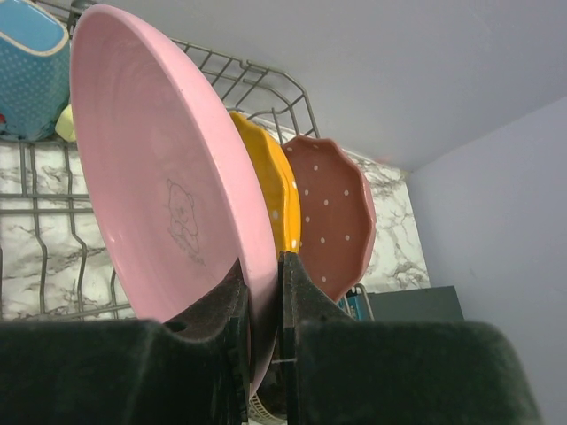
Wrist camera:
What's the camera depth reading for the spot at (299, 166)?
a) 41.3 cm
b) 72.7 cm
a

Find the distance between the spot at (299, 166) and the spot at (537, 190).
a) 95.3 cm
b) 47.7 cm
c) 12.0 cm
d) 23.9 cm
b

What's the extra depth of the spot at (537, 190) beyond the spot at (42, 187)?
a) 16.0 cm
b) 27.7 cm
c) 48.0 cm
b

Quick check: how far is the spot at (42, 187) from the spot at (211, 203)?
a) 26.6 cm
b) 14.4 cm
a

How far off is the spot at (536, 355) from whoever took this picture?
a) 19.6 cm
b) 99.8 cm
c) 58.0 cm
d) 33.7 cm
c

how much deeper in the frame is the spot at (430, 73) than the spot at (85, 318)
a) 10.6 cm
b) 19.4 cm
b

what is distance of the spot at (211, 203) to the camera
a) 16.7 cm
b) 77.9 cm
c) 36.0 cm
a

